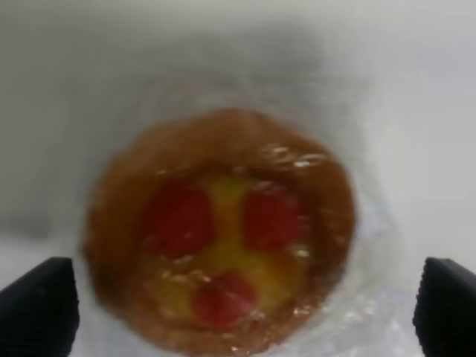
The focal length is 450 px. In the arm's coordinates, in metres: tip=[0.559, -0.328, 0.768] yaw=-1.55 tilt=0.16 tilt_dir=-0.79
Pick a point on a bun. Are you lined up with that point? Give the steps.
Bun: pixel (224, 231)
Spot straight below the gripper: (253, 293)
Error right in the picture ≈ -0.007 m
Error up in the picture ≈ 0.017 m
Picture right, in the arm's axes = (cos(yaw), sin(yaw)) = (cos(-1.55), sin(-1.55)) = (0.021, -1.000)
Picture up, in the arm's axes = (-sin(yaw), cos(yaw)) = (1.000, 0.021)
Move = error right × picture right + error up × picture up = -0.007 × (0.021, -1.000) + 0.017 × (1.000, 0.021) = (0.017, 0.007) m
Target = tip + move = (0.559, -0.328) + (0.017, 0.007) = (0.576, -0.321) m
Length of the move = √(0.017² + 0.007²) = 0.018 m
Lined up (within 0.02 m)? 0.018 < 0.02, so yes
